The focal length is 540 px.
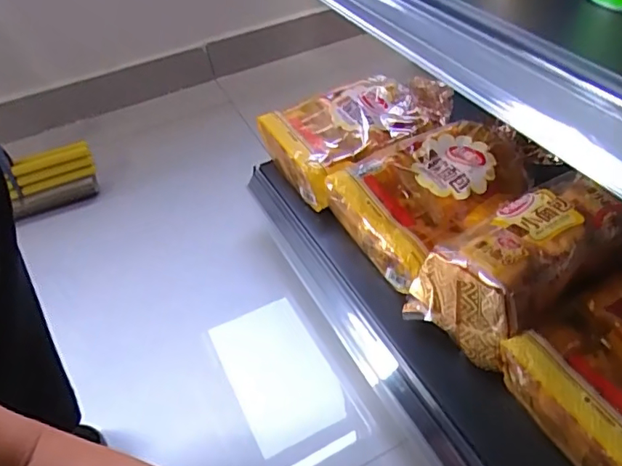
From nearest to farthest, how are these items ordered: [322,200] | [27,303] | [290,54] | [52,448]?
[52,448] → [27,303] → [322,200] → [290,54]

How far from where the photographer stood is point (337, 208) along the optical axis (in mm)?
648

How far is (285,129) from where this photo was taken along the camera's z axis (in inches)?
28.87

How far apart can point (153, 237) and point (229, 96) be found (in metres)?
0.39

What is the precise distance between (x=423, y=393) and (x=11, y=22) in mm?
956

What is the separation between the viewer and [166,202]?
2.984ft

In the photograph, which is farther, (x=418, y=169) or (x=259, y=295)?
(x=259, y=295)

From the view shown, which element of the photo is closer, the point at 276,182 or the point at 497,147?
the point at 497,147

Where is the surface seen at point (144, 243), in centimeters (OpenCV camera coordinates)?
(-26.8, 1.6, 88.7)

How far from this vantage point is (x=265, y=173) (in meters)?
0.77

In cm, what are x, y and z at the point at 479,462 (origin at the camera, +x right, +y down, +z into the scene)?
(15.1, 20.5, 48.1)

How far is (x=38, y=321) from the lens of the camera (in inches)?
19.07

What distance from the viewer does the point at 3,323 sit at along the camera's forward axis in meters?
0.49

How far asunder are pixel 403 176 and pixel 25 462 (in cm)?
45.0

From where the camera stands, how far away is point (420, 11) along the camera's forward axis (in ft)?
1.30

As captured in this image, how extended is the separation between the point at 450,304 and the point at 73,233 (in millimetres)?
647

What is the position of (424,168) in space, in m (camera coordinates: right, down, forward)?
(0.135, -0.076, 0.623)

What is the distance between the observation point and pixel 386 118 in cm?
72.7

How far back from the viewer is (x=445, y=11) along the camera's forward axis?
1.220 feet

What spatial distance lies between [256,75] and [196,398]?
2.140ft

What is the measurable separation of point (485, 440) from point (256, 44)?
851 mm

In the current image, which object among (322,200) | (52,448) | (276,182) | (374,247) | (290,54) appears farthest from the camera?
(290,54)

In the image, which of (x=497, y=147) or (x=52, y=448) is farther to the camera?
(x=497, y=147)
